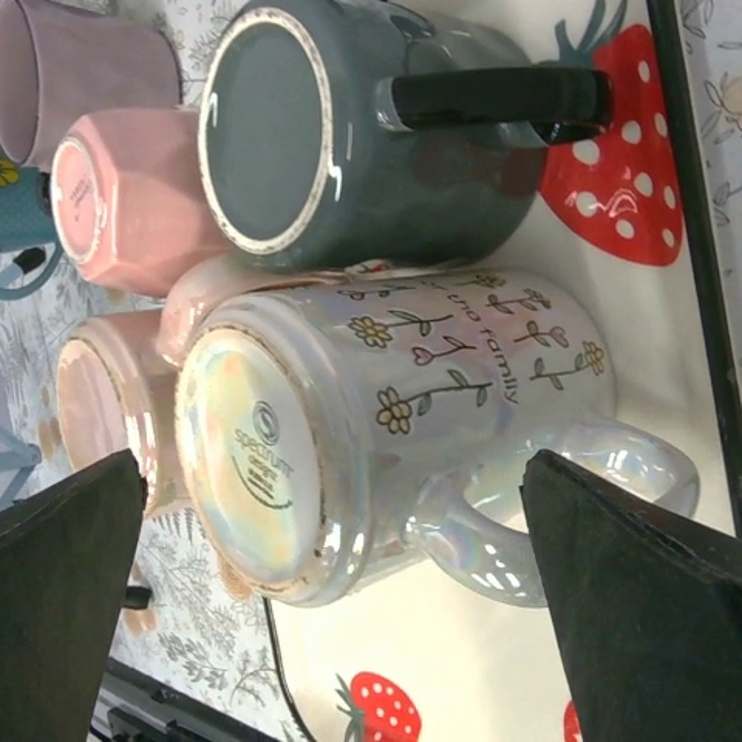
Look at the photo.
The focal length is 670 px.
Q1. Suppose a hand presses on the camera-view left side of the handle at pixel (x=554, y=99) and shoves it sideways; will the handle go away from the gripper or toward the gripper?
A1. away from the gripper

Q2. If a sonar at the camera pinged, whose echo would come back last, the mauve mug at pixel (x=76, y=61) or the handle?
A2. the mauve mug

Q3. If the photo is revealed on screen with a downward wipe, which of the handle or the white mug at pixel (x=368, y=387) shows up first?
A3. the handle

Q4. Scanning the photo from its right edge to its left, does the centre come before or after the mauve mug at pixel (x=76, y=61)?
A4. before

Q5. If the arm picks up objects in order from the right of the image to the left, which does it grab first, the white mug at pixel (x=368, y=387) or the handle?
A5. the handle

Q6. A robot ignoring depth compares the image sizes of the handle and the mauve mug at pixel (x=76, y=61). Would it underestimate or overestimate the true size of the handle relative to the mauve mug at pixel (x=76, y=61)?
A6. overestimate

